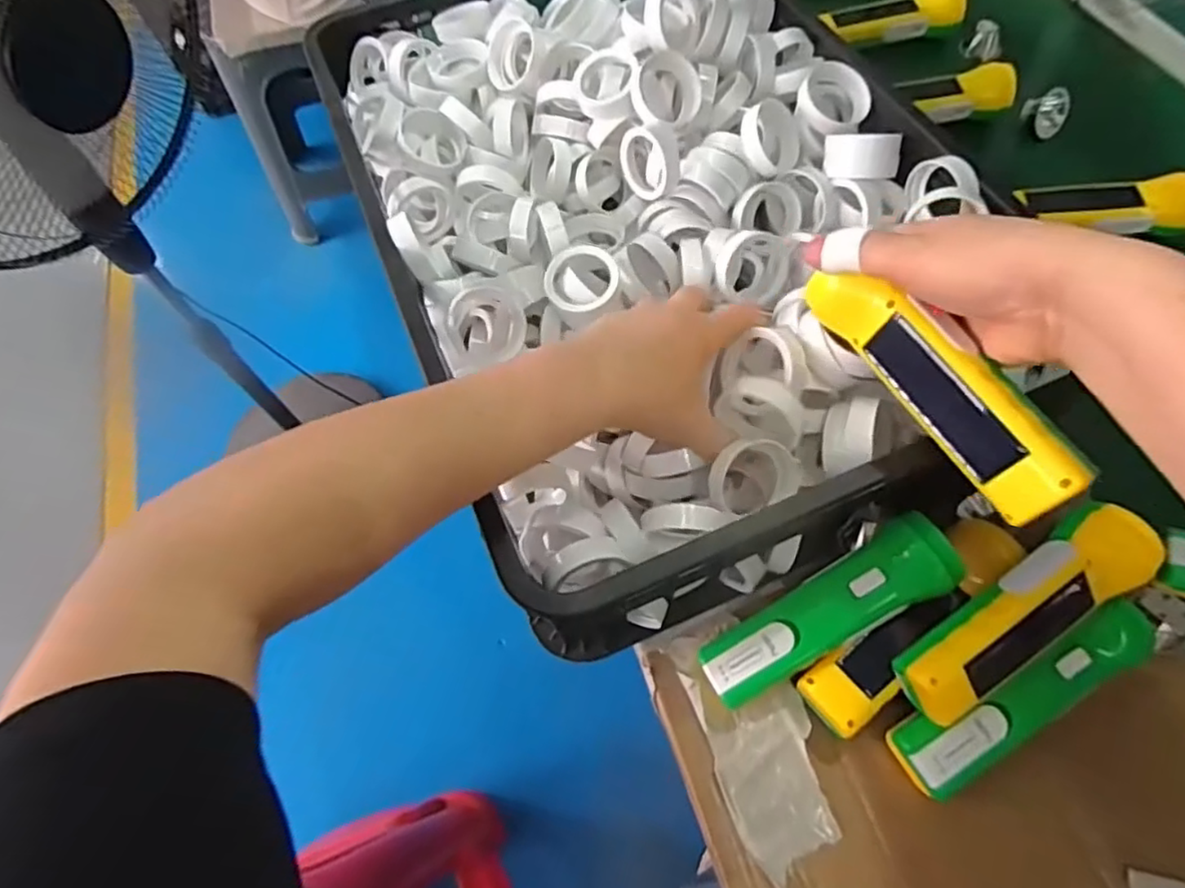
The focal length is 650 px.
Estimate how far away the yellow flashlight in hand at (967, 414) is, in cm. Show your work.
Endpoints: (819, 271), (1048, 513)
True size: about 16.9 cm
Apparent size = sqrt((1048 - 819)^2 + (513 - 271)^2) = 333 px
Distance = focal length * true size / apparent size = 650 * 16.9 / 333 = 33.0 cm
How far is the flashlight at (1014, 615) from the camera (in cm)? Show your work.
Endpoints: (916, 706), (1146, 521)
True size: about 17.0 cm
Apparent size = sqrt((1146 - 916)^2 + (706 - 521)^2) = 295 px
Distance = focal length * true size / apparent size = 650 * 17.0 / 295 = 37.5 cm
